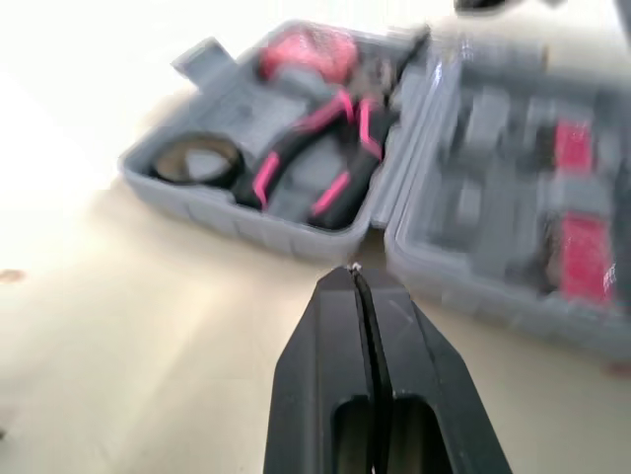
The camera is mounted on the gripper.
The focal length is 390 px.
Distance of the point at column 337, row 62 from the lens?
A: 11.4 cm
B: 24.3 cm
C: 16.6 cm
B
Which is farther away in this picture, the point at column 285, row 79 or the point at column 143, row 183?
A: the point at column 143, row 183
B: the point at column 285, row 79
B
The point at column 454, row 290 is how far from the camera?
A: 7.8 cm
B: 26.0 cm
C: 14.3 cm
C
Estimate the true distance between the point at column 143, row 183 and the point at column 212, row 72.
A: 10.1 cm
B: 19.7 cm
A
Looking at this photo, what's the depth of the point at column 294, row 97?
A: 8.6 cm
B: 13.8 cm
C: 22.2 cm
C
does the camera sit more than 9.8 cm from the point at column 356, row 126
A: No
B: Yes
B
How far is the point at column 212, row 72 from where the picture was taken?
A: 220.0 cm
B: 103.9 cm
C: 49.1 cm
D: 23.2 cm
D
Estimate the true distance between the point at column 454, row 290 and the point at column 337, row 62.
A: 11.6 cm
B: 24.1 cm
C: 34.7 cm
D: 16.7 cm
D
